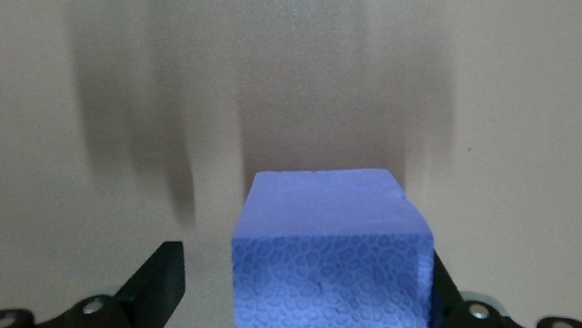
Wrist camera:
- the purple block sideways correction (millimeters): 13 right
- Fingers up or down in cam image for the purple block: up
